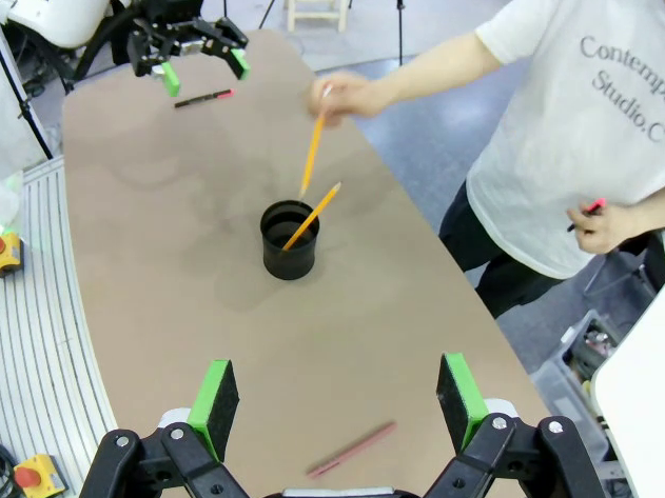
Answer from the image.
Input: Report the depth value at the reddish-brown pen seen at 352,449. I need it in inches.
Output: The reddish-brown pen seen at 352,449 lies at roughly 18.6 in from the camera.
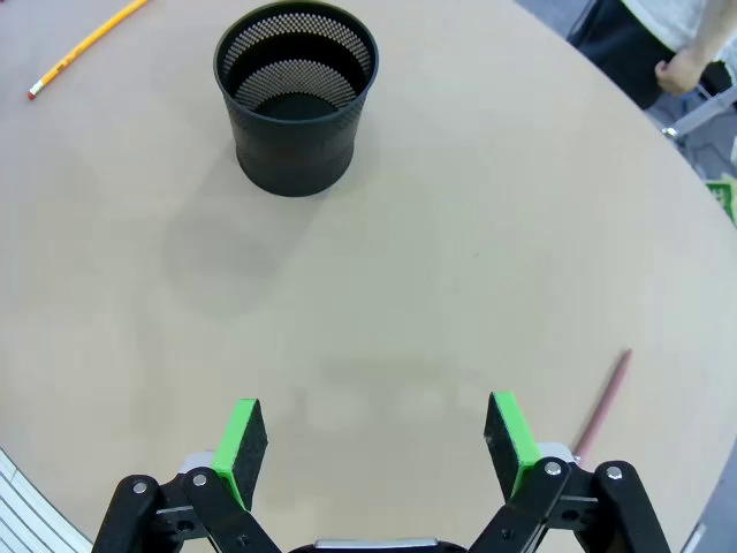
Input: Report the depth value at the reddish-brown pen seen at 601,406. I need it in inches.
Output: The reddish-brown pen seen at 601,406 lies at roughly 11.2 in from the camera.
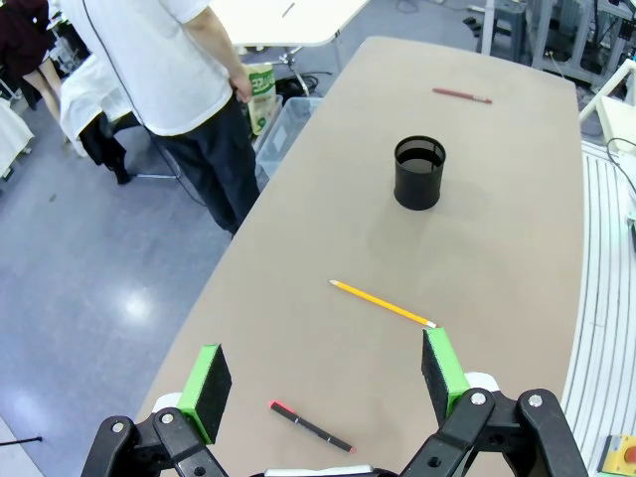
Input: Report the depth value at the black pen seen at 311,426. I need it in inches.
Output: The black pen seen at 311,426 lies at roughly 17.8 in from the camera.
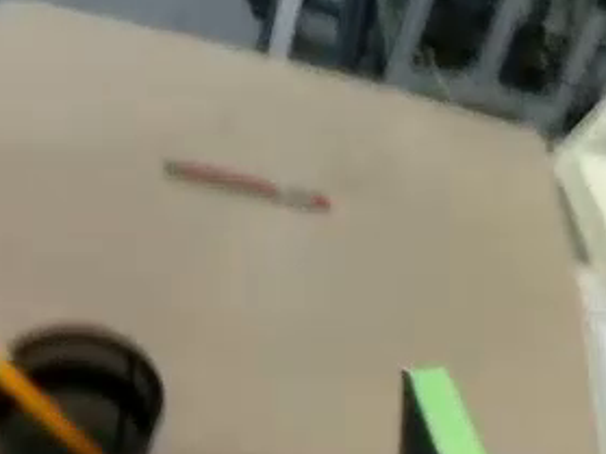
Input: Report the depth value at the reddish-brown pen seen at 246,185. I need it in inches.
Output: The reddish-brown pen seen at 246,185 lies at roughly 25.2 in from the camera.
